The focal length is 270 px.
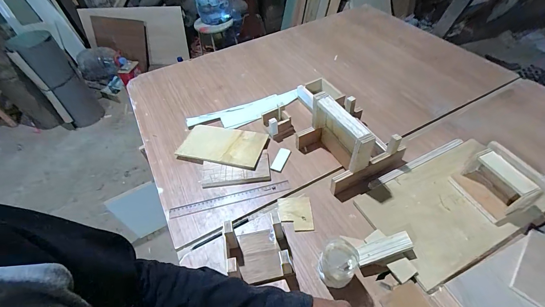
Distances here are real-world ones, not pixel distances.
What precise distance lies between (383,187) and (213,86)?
692 mm

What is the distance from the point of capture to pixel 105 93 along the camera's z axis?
7.610ft

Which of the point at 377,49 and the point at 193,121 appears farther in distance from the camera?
the point at 377,49

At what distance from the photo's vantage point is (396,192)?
25.15 inches

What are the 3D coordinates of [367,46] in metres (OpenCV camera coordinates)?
(0.366, -0.412, 1.028)

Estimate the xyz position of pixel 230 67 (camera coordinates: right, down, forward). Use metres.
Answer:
(-0.167, -0.340, 1.065)

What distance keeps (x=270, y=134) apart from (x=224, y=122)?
0.161 m

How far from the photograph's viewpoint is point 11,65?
5.845ft

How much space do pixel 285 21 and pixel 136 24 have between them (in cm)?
137.8

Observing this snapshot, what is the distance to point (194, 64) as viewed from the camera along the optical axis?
1.089m

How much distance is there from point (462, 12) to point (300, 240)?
2.516m

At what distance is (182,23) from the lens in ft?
7.899

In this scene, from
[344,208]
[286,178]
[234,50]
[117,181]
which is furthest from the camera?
[117,181]

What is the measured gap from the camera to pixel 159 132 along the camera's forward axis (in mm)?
856

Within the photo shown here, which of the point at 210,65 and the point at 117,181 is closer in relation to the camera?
the point at 210,65

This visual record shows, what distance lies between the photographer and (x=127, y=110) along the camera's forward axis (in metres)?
2.169

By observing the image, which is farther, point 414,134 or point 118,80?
point 118,80

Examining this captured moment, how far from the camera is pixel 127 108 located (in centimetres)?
218.0

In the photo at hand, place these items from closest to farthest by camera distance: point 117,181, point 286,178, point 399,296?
1. point 399,296
2. point 286,178
3. point 117,181

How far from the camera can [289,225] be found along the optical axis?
0.613 meters

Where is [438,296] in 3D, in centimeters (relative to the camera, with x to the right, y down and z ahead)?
(29.6, 25.4, 47.7)

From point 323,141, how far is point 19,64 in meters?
2.128

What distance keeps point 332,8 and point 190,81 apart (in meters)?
1.777
